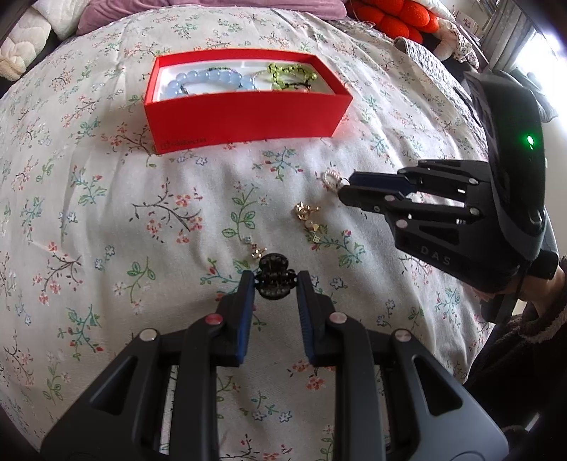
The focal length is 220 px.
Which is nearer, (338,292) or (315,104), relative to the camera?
(338,292)

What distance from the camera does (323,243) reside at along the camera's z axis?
0.535ft

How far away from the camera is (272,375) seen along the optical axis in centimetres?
11.3

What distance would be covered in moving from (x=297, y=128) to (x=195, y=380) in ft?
0.667

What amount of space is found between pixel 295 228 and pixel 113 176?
6.15 inches

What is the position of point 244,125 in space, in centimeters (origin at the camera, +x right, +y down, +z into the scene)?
(-2.6, -8.3, 17.2)

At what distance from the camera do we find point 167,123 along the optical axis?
0.142 meters

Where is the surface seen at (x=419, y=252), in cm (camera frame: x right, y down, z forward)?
(8.0, 1.6, 10.1)

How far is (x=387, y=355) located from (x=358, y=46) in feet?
1.789

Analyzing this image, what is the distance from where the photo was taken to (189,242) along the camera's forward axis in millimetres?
142

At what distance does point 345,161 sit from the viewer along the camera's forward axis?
20.3cm

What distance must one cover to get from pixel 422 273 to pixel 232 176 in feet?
0.630

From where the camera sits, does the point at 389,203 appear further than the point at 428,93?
No

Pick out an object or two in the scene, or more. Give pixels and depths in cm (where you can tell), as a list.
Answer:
- big-bead bracelet (209,80)
- small-bead bracelet (291,72)
- earring (306,212): 16.9 cm
- box (245,117): 16.4 cm
- bedspread (106,220): 12.8 cm
- small charm (255,248): 15.2 cm

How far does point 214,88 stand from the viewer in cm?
16.4

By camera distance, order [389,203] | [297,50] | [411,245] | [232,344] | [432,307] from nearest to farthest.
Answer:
[232,344] < [411,245] < [389,203] < [432,307] < [297,50]

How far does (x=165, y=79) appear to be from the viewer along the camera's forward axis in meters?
0.153

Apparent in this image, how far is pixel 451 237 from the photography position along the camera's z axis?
0.094 metres
